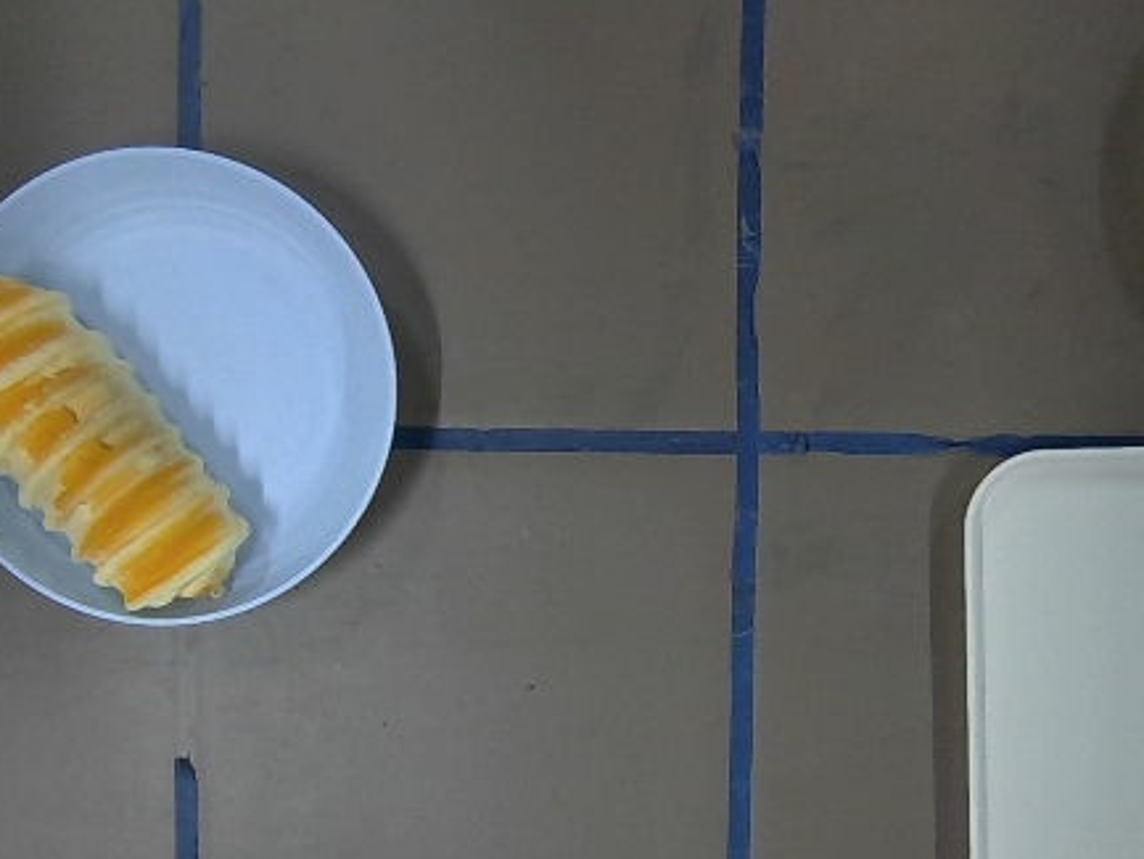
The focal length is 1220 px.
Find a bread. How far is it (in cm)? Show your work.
Pixel: (40, 392)
Edge pixels: (23, 503), (147, 395)
Span in pixels = √((147 - 23)² + (503 - 395)²) = 164 px
True span ≈ 6.5 cm
Distance = focal length × true span / span in pixels = 1220 × 6.5 / 164 = 48.4 cm
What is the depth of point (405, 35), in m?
0.529
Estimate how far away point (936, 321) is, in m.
0.535
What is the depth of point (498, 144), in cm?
53.1
